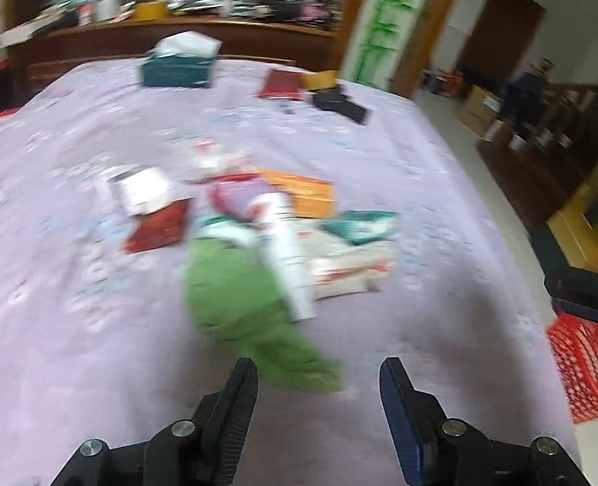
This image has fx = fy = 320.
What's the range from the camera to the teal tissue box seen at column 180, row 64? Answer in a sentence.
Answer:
The distance between the camera and the teal tissue box seen at column 180, row 64 comes out to 51.3 cm.
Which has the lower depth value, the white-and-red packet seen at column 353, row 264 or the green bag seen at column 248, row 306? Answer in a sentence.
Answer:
Depth-wise, of the white-and-red packet seen at column 353, row 264 and the green bag seen at column 248, row 306, the nearer is the green bag.
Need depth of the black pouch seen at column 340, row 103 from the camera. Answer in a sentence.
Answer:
The black pouch seen at column 340, row 103 sits 56.6 cm from the camera.
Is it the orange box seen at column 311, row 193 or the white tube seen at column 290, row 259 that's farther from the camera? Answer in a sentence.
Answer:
Between the white tube seen at column 290, row 259 and the orange box seen at column 311, row 193, the one that lies farther from the camera is the orange box.
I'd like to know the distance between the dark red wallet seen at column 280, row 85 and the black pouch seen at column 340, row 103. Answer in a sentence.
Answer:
The vector from the dark red wallet seen at column 280, row 85 to the black pouch seen at column 340, row 103 has a length of 12.4 cm.
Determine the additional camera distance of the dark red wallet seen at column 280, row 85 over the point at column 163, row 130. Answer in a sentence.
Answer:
The distance from the camera to the dark red wallet seen at column 280, row 85 minus the distance to the point at column 163, row 130 comes out to 15.3 cm.
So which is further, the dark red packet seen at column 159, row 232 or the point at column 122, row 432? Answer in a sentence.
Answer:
Of the dark red packet seen at column 159, row 232 and the point at column 122, row 432, the more distant from the viewpoint is the dark red packet seen at column 159, row 232.
